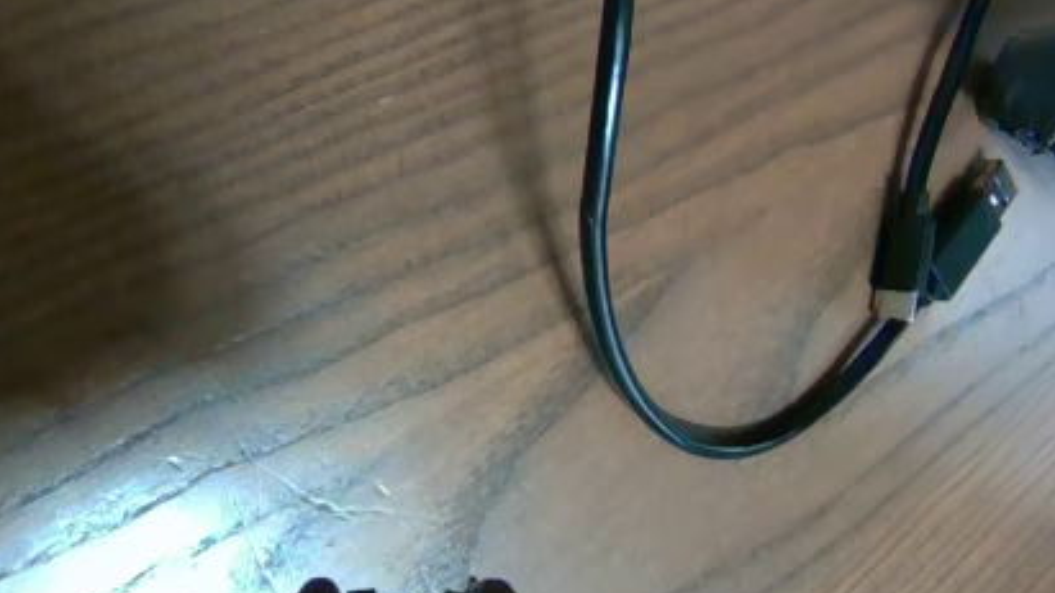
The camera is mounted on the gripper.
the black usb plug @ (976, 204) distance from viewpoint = 8 in
